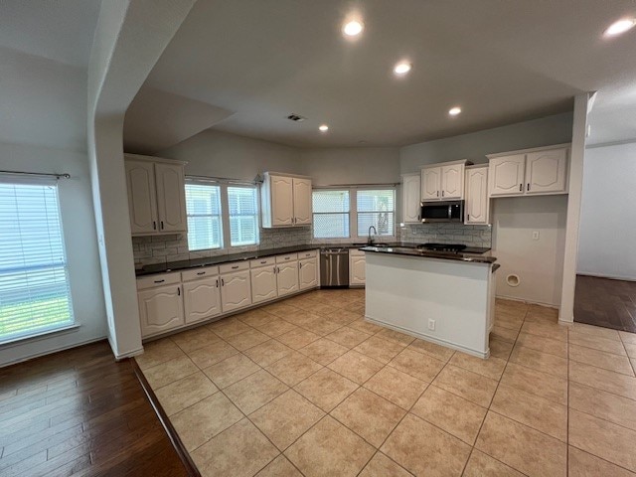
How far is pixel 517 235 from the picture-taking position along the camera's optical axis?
421cm

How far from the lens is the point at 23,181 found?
2.86 m

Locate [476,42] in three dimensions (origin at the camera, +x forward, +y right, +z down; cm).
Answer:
(210, 128, -158)

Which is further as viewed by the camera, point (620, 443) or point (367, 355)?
point (367, 355)

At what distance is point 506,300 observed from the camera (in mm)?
4328

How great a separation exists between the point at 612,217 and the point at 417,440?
671 cm

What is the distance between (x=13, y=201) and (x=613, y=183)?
969 cm

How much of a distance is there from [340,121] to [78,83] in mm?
2994

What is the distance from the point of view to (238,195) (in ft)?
15.2

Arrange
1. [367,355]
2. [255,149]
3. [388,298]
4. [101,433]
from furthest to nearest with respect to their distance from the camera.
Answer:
1. [255,149]
2. [388,298]
3. [367,355]
4. [101,433]

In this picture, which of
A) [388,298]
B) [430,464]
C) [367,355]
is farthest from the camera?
[388,298]

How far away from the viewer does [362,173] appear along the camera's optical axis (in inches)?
217

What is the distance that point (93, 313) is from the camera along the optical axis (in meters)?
3.39

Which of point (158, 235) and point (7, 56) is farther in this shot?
point (158, 235)

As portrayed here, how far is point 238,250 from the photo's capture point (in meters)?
4.59

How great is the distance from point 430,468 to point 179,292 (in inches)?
124

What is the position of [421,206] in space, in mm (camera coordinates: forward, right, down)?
(4852, 1937, -602)

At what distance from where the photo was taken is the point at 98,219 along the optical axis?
290 cm

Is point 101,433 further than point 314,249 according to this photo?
No

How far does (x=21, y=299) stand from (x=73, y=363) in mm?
933

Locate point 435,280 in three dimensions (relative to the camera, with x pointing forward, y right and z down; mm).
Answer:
(2953, 1337, 480)

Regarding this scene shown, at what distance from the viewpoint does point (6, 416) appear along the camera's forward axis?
2119mm

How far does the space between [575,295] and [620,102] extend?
2.97 m
